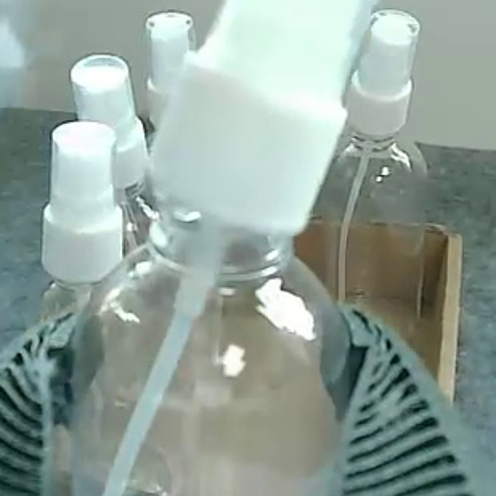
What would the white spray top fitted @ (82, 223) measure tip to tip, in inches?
1.8in.

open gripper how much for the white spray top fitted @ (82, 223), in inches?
0.7in.

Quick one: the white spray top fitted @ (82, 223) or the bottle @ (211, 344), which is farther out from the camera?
The white spray top fitted.

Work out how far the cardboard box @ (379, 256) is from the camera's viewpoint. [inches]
12.5in.

